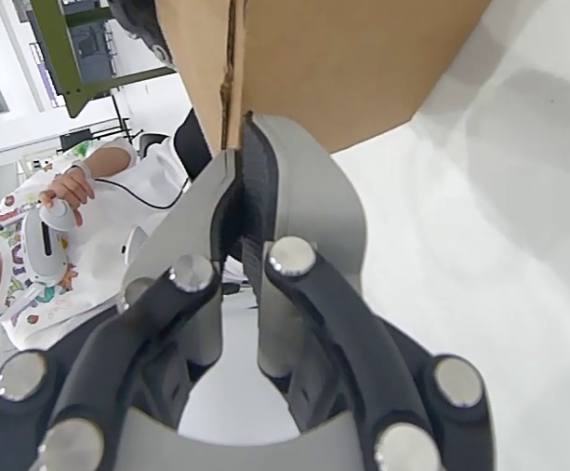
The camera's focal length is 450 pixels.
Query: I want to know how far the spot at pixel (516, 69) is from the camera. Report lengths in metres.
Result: 0.123 m.
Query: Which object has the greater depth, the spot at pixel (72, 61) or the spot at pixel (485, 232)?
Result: The spot at pixel (72, 61).
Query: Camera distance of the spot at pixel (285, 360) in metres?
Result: 0.094 m.
